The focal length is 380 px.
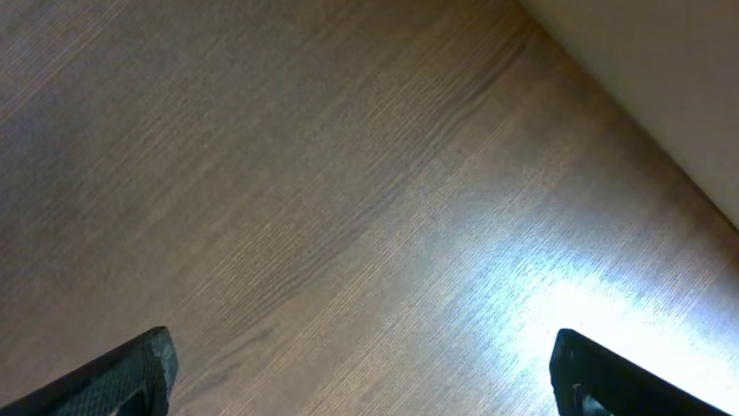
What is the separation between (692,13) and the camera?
0.250m

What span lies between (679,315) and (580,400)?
0.391 metres

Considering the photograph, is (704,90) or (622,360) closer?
(622,360)

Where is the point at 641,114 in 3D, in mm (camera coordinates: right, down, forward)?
(253, -87, 355)

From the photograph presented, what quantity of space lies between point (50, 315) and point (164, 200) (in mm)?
129

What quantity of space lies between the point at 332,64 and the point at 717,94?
294mm

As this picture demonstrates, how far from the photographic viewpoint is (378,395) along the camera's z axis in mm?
337

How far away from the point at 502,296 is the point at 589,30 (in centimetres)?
24.3

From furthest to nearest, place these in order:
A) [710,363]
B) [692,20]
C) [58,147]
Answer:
[710,363] > [58,147] > [692,20]

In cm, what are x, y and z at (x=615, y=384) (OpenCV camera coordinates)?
(4.6, 3.3, 7.2)

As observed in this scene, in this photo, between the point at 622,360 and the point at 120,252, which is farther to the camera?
the point at 120,252

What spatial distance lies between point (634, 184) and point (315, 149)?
306 millimetres

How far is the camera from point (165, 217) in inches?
12.49

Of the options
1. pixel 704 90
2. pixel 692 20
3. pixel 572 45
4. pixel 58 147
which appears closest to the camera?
pixel 692 20

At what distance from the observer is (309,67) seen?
33.3cm

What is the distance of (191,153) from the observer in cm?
32.1

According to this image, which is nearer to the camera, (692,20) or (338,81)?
(692,20)

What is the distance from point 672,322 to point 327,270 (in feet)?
1.111

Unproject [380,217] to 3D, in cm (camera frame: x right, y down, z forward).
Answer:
(0.9, 0.8, 33.9)

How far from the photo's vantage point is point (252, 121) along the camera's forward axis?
32.7cm

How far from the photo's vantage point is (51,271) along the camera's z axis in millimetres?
306

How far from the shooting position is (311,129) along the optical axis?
33.3 cm

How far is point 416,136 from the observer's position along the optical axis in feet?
1.127
